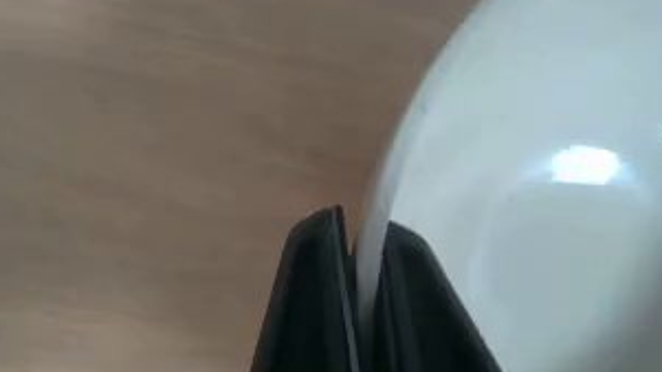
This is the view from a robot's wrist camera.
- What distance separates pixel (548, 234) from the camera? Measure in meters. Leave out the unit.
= 0.172
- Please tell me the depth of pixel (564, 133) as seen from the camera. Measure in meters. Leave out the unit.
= 0.167
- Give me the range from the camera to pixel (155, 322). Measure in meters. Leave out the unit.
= 0.131
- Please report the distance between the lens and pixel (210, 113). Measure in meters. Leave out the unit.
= 0.148
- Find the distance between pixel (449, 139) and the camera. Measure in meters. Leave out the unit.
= 0.148
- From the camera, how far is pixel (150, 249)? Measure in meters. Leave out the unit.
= 0.135
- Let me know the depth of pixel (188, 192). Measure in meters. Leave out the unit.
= 0.141
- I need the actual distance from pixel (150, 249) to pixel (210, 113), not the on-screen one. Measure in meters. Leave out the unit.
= 0.032
